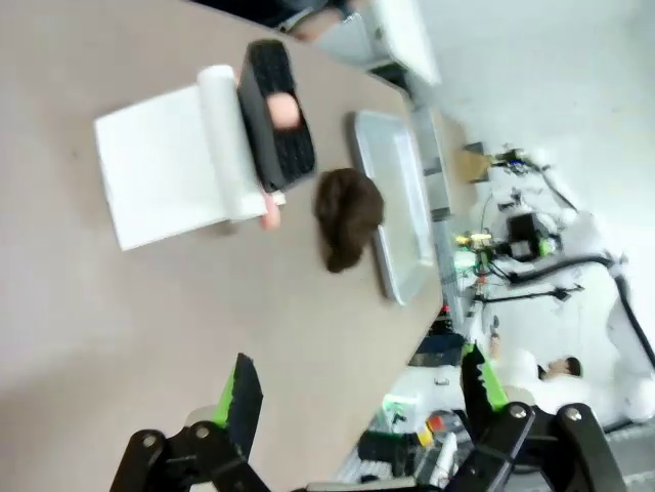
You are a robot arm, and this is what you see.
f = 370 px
**Question:** I need to know: is the surface at column 359, row 370 nearer the camera than the surface at column 69, row 452 is? (yes/no)
**Answer:** No

**Question:** Let me check the distance from the surface at column 69, row 452 to the surface at column 576, row 419.
**Answer:** 10.7 inches

**Question:** please estimate depth for the surface at column 421, row 385
**Answer:** 34.7 inches

**Question:** Range to the surface at column 498, row 85?
**Answer:** 126.2 inches

**Question:** Give the depth of the surface at column 576, row 419 relative to the camera.
**Answer:** 3.3 inches

